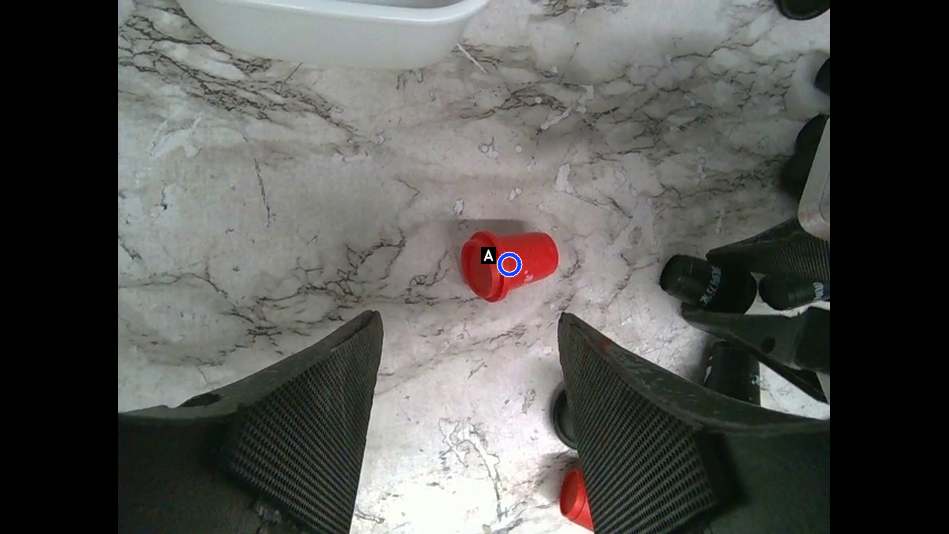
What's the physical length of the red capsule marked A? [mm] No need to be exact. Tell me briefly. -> 50 millimetres end to end.
